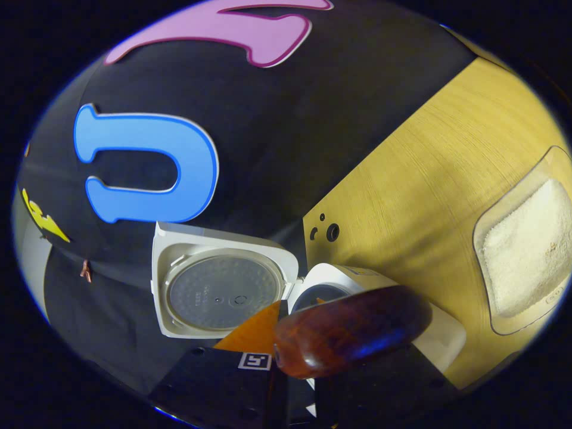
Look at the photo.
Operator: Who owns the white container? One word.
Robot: Unknown
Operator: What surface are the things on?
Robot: They are on a dark black surface next to a light wood-grain one.
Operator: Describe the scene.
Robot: A wide, round-edged view shows a black surface beside a light wood-grain one. Large pink and blue letter shapes lie on the black part, near an open white container with a round inset. A shiny reddish-brown object is close to the camera, and a clear package of white material is on the right.
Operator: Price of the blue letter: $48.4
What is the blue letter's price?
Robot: The blue letter's price is $48.4.
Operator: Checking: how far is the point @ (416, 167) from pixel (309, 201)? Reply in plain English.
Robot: Estimated: 31.1 centimetres.
